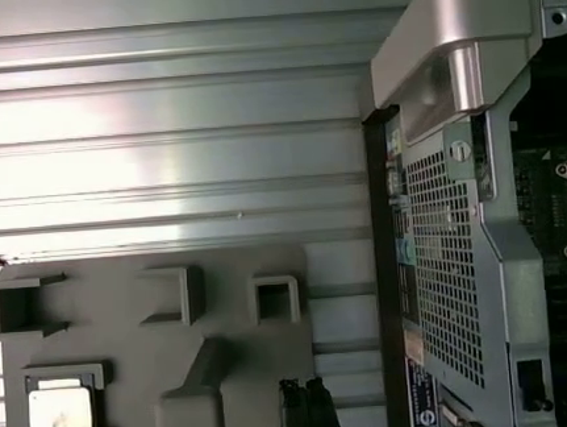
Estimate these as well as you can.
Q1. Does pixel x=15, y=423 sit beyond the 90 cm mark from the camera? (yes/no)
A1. No

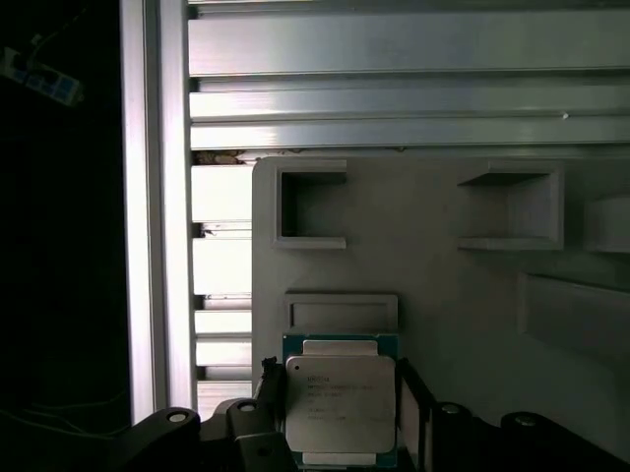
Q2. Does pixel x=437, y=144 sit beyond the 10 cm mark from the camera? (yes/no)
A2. Yes

